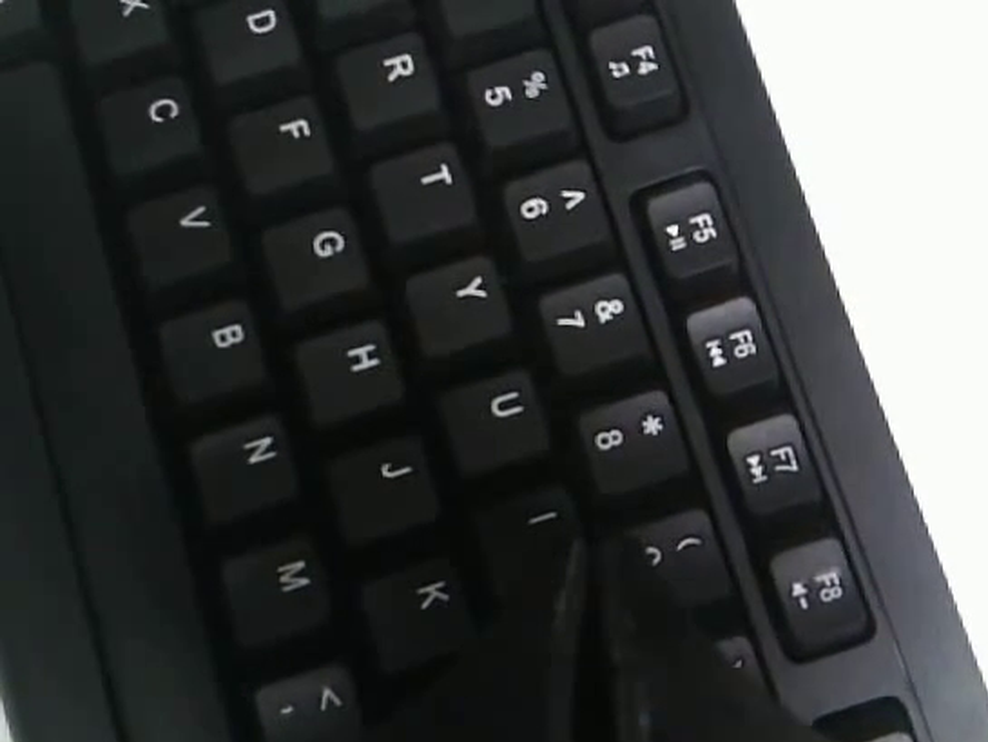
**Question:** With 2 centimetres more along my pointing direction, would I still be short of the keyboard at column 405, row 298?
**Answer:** yes

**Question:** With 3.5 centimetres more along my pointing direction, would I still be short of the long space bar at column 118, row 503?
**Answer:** no

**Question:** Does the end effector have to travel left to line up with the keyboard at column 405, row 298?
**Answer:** yes

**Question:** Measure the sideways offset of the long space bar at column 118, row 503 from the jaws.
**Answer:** 2.8 inches to the left

